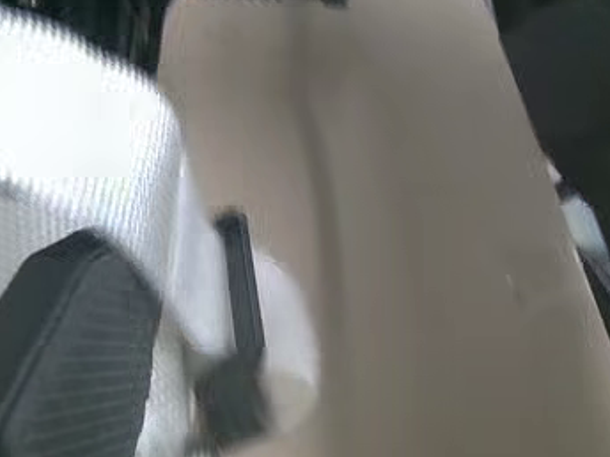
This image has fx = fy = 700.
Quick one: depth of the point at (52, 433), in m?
0.067
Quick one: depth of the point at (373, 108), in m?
0.214
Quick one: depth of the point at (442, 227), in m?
0.197
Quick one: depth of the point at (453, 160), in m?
0.212
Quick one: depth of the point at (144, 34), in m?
0.150
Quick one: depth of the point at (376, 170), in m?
0.201
